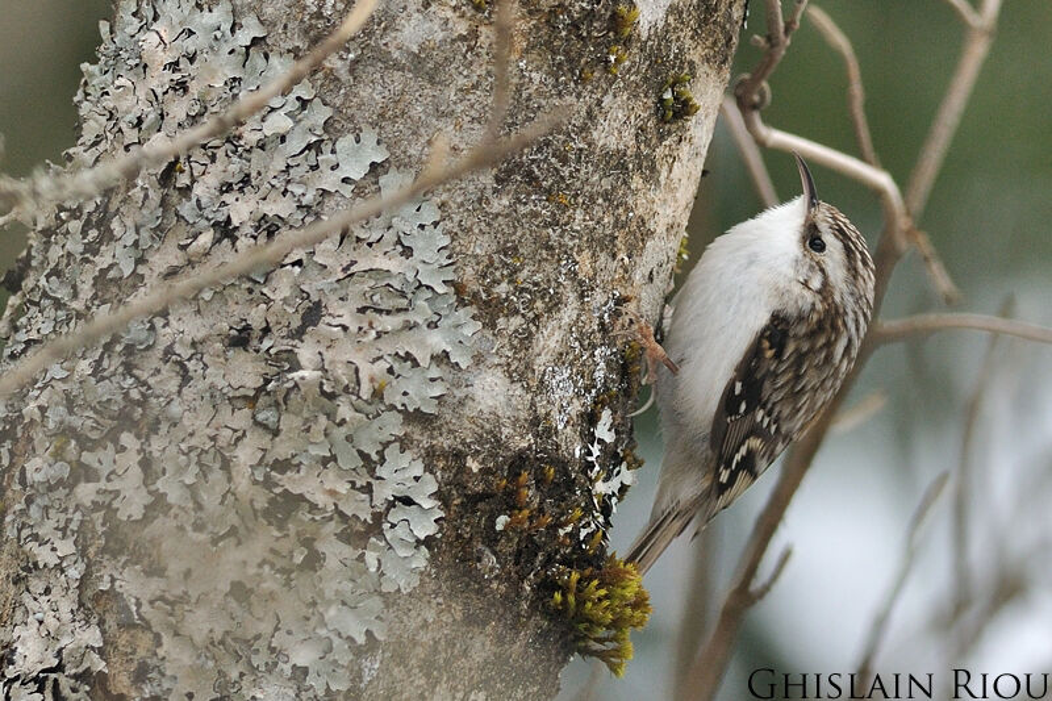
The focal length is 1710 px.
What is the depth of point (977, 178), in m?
0.580
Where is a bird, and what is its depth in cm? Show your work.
Position in the image: (751, 355)
Edges: (641, 572), (830, 205)
Apparent size = √((830 - 641)² + (572 - 205)²) = 413 px
Real size ≈ 11.8 cm
Depth = focal length · real size / apparent size = 1710 · 11.8 / 413 = 48.9 cm
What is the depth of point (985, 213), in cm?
57.9
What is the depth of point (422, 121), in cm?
33.5
